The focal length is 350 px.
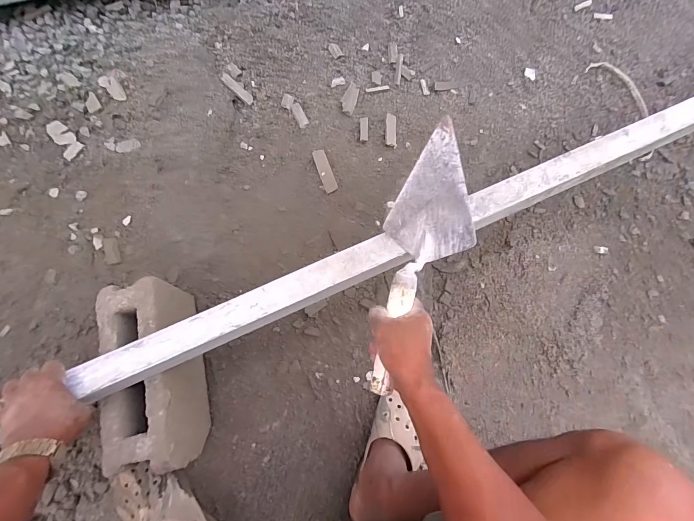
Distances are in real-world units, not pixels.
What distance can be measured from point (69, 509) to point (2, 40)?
1.021 metres

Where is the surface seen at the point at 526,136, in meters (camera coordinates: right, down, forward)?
(0.465, -0.319, 0.892)

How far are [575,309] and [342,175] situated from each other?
0.599 m

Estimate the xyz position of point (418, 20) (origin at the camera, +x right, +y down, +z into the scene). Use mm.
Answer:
(190, -633, 912)

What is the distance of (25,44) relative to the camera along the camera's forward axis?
798 mm

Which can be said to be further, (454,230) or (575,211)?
(575,211)

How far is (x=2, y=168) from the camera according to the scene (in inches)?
31.18

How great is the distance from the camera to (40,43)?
0.801 m

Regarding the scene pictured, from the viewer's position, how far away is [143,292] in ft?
1.889

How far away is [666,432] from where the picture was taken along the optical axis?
0.655 m

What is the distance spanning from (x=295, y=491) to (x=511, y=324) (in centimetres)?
55.2

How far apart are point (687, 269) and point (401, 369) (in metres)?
0.808

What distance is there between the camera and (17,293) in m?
0.751

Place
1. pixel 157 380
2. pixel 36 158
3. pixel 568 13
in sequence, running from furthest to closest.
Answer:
pixel 568 13
pixel 36 158
pixel 157 380

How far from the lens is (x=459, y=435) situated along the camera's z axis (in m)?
0.339

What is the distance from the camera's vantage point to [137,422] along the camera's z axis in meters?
0.534

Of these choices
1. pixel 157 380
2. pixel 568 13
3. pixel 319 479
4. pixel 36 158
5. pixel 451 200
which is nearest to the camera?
pixel 451 200

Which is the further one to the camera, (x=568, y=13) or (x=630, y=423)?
(x=568, y=13)

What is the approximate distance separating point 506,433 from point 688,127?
622 mm

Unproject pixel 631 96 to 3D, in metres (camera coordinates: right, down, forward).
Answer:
(0.775, -0.446, 0.940)

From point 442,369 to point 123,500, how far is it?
63.8 cm

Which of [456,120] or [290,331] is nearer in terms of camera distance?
[290,331]

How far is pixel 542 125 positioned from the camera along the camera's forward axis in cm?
90.9
